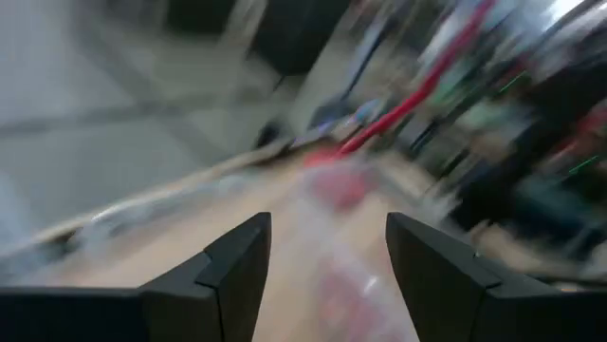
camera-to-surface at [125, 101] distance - 1.91 meters
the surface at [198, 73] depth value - 2.57 meters
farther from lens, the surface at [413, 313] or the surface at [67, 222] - the surface at [67, 222]
